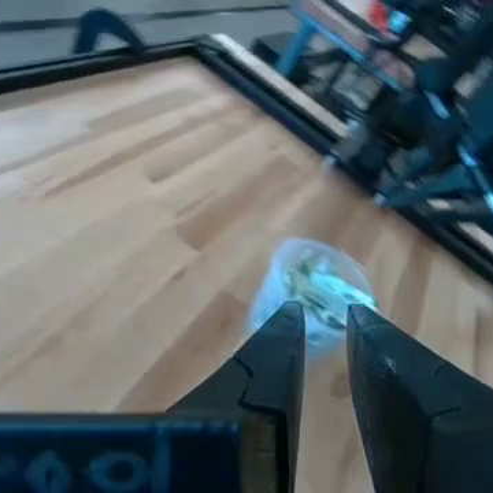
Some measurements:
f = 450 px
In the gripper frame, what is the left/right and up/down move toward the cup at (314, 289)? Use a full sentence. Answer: To line the gripper up with the cup at (314, 289) in its own frame, it should move 0.4 in to the right and 4.3 in down.
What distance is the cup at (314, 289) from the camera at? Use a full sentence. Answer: Along the camera's viewing axis, the cup at (314, 289) is 15.3 in out.
